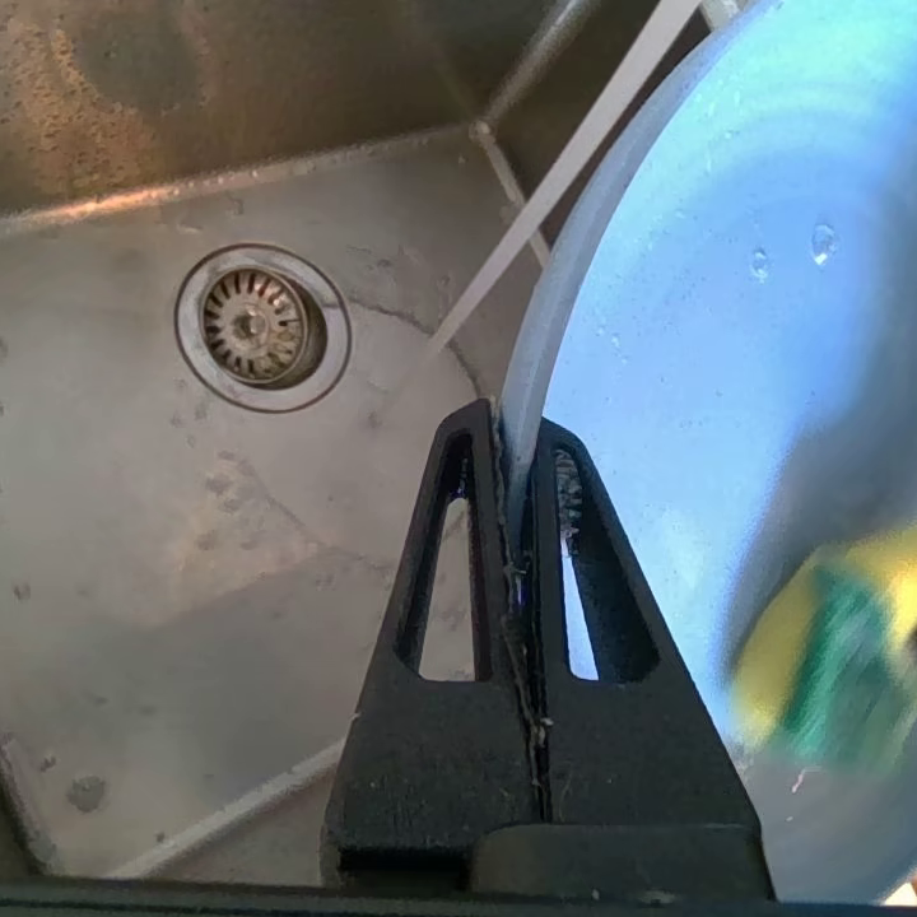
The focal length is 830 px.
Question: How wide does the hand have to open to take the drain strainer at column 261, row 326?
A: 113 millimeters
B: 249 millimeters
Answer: A

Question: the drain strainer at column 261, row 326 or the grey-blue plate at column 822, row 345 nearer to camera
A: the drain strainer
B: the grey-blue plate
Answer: B

